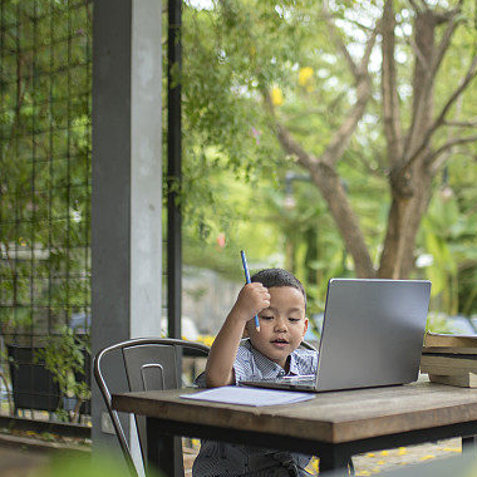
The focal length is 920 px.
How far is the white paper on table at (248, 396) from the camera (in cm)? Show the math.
Opposite edges: (182, 397), (314, 395)
Actual span ≈ 30.7 cm
Apparent span = √((314 − 182)² + (397 − 395)²) = 132 px
Distance = focal length × actual span / apparent span = 920 × 30.7 / 132 = 214.0 cm
